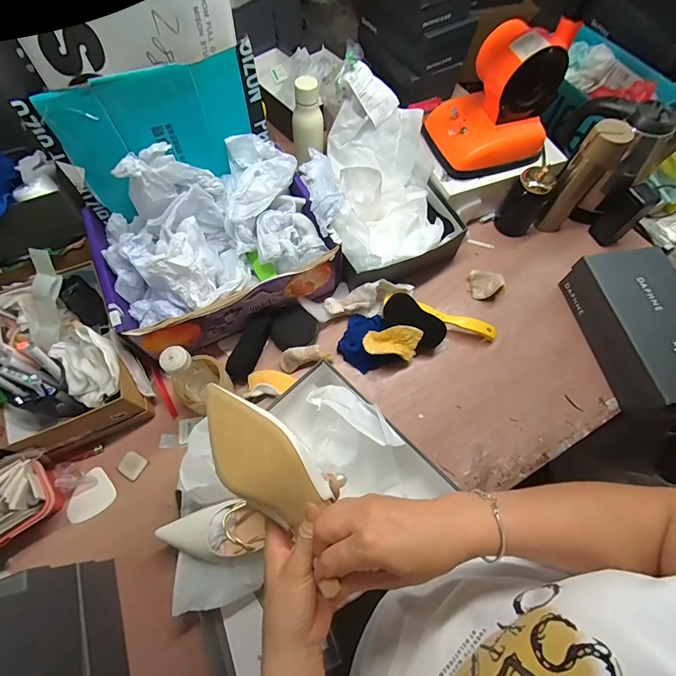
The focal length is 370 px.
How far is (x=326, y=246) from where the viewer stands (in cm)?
67.2

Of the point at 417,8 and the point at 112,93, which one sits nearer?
the point at 112,93

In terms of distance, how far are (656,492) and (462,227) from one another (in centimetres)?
56.0

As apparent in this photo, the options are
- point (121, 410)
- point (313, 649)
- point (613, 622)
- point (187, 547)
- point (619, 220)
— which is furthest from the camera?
point (619, 220)

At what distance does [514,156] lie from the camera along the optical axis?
2.574 ft

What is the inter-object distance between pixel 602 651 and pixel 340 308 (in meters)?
0.585

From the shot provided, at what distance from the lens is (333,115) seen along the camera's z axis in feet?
2.603

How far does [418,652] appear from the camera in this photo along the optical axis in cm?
32.8

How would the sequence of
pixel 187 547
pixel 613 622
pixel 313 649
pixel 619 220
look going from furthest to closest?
pixel 619 220 → pixel 187 547 → pixel 313 649 → pixel 613 622

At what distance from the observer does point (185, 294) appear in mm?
628

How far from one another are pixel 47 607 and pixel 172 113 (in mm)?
711

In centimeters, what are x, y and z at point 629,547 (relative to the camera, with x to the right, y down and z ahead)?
(23.7, 17.1, 30.3)

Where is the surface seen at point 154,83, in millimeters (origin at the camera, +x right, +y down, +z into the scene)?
(-283, -391, 554)

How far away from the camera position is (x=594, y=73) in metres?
0.938

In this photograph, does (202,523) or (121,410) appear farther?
(121,410)

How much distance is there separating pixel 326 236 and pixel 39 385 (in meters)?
0.532

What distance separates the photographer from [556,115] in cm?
90.0

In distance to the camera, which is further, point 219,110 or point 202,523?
point 219,110

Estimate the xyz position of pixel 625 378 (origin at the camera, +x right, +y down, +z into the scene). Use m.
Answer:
(0.519, 0.073, 0.668)

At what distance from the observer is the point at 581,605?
23.7 cm

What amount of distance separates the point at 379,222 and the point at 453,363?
331 mm

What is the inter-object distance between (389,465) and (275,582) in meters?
0.305

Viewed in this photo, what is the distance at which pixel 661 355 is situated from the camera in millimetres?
633
